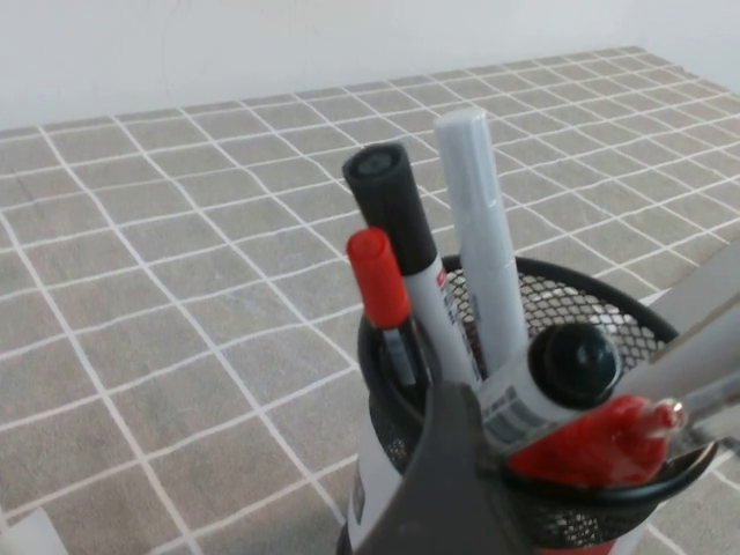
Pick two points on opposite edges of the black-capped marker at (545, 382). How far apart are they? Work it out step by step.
Physical size ≈ 1.4 cm
Endpoints: (527, 350), (568, 421)
Size in pixels = sqrt((568 - 527)^2 + (421 - 350)^2) = 82 px
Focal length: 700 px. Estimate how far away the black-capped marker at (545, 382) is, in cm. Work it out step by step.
Depth = focal length * physical size / size in pixels = 700 * 1.4 / 82 = 12.0 cm
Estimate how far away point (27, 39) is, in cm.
43.9
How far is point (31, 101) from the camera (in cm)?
46.1
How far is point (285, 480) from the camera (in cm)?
25.6
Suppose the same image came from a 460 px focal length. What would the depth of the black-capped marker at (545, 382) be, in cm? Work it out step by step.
Depth = focal length * physical size / size in pixels = 460 * 1.4 / 82 = 7.9 cm
